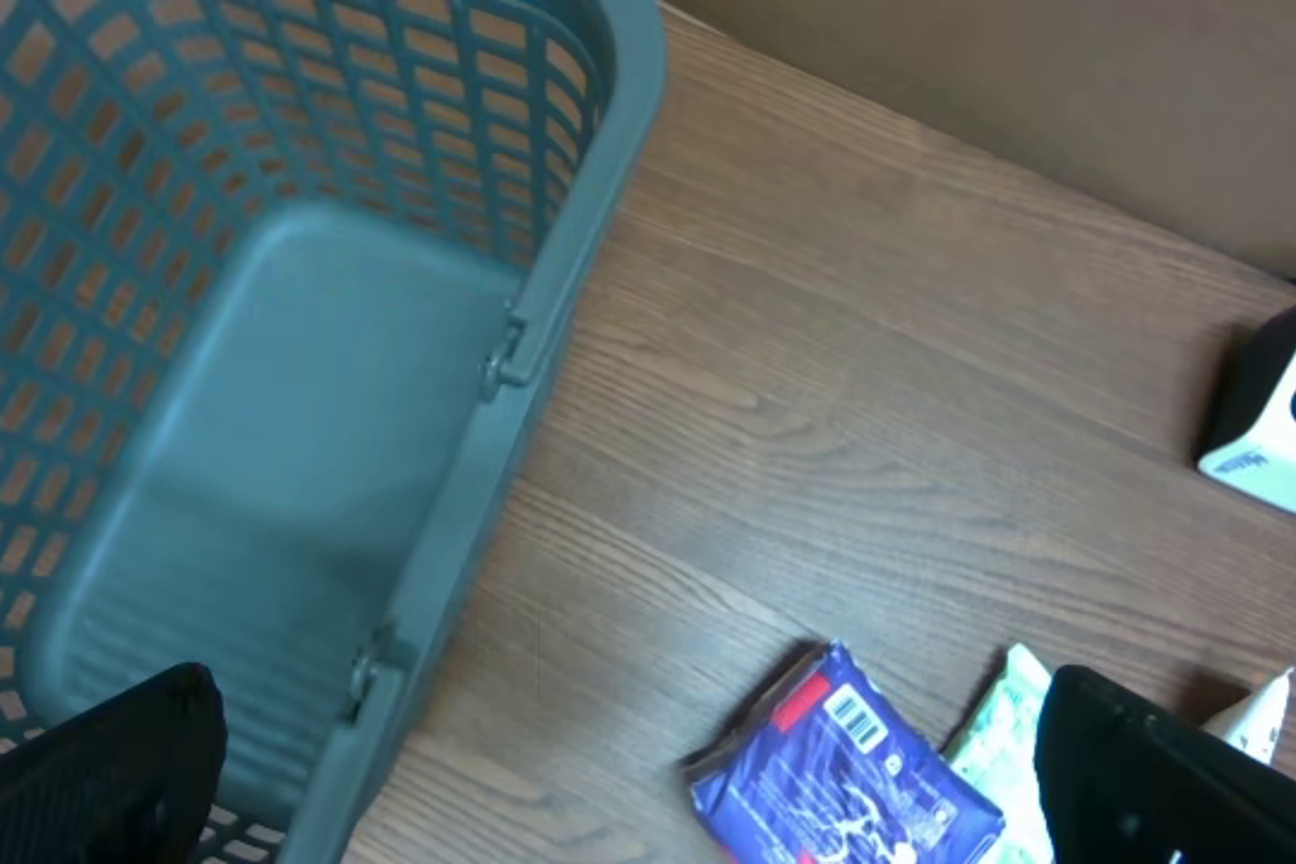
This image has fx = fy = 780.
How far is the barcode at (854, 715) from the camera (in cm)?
39.0
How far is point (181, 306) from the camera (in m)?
0.483
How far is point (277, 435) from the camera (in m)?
0.496
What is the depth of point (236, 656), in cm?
46.5
